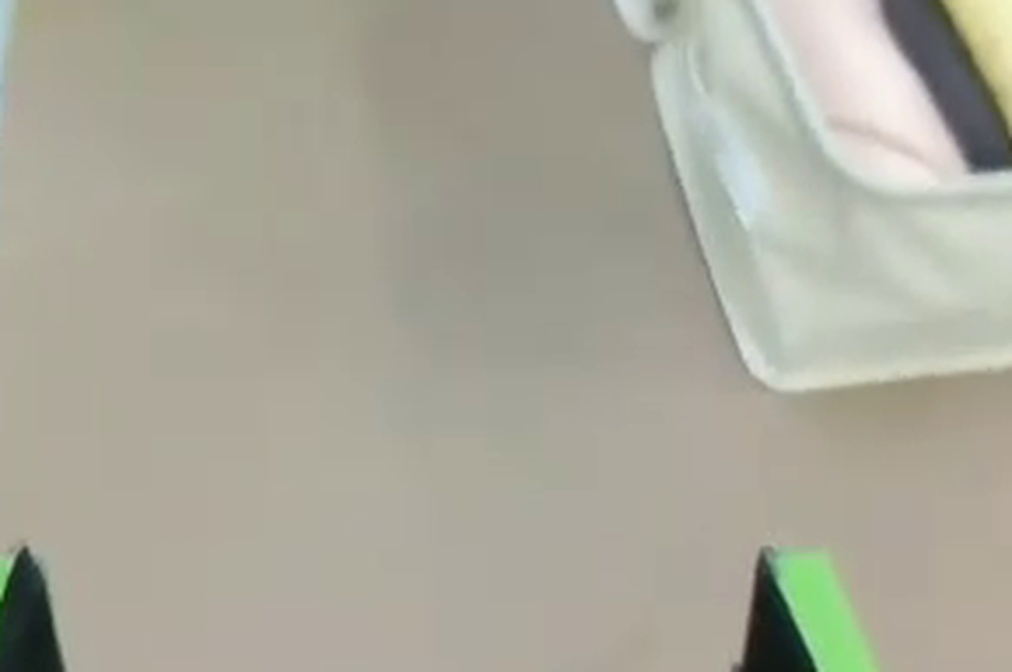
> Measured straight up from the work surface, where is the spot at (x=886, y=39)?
2.9in
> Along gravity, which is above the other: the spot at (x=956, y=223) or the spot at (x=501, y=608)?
the spot at (x=956, y=223)
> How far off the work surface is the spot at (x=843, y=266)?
3.5in
